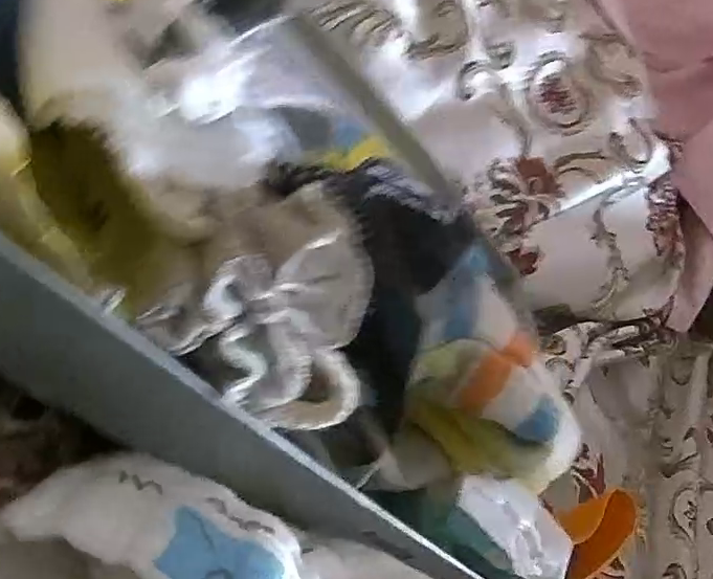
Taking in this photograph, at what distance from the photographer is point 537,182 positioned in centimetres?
51.7

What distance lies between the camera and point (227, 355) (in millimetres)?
158

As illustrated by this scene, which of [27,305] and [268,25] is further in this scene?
[268,25]

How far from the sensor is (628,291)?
62.6 cm

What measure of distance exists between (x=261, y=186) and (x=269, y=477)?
71mm

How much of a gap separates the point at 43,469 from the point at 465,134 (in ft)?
1.207

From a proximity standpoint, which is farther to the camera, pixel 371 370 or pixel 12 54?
pixel 371 370

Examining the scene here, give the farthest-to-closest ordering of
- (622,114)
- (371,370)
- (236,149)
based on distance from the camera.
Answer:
1. (622,114)
2. (371,370)
3. (236,149)

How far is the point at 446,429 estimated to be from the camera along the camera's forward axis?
0.241 m

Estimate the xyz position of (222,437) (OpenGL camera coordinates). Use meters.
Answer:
(-0.030, -0.033, -0.171)

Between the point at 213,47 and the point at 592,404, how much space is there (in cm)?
48.2

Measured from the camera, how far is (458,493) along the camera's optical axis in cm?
22.7

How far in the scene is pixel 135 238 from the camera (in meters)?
0.150

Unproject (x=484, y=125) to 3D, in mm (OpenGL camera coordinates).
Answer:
(83, 108, -500)

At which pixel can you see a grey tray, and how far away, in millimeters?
(19, 285), 136 millimeters

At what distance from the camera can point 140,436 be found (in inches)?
6.80

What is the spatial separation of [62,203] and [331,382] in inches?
2.80

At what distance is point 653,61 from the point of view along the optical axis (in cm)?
89.1
